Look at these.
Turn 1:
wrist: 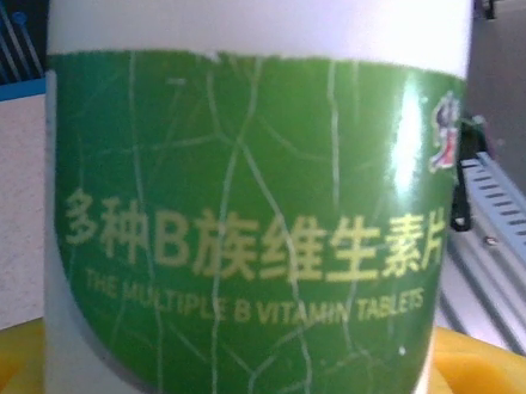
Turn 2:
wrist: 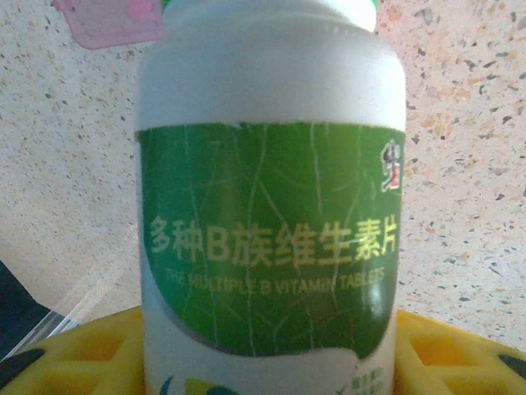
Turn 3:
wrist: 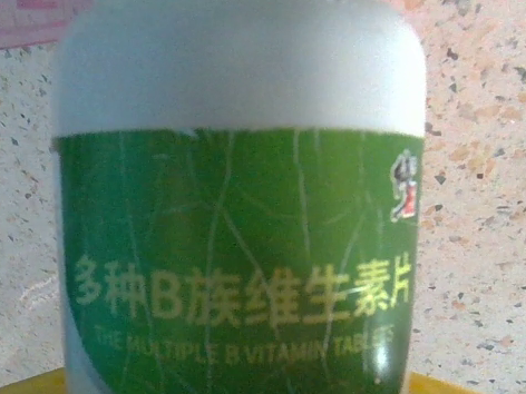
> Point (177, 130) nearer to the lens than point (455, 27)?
Yes
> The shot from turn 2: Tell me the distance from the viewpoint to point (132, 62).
14.6cm
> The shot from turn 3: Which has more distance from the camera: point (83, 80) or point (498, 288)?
Point (498, 288)
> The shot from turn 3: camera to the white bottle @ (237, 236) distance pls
4.6cm
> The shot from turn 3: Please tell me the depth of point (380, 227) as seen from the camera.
5.2cm
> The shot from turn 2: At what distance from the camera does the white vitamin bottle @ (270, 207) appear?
4.6cm
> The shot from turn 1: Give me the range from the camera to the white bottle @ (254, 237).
4.6cm
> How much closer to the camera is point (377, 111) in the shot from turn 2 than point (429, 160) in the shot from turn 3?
6.1cm
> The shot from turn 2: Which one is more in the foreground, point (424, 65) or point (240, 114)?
Point (240, 114)
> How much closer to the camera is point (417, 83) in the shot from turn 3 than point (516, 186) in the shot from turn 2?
5.6cm
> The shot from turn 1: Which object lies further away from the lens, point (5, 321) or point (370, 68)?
Point (5, 321)
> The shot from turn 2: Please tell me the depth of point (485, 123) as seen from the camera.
10.4cm
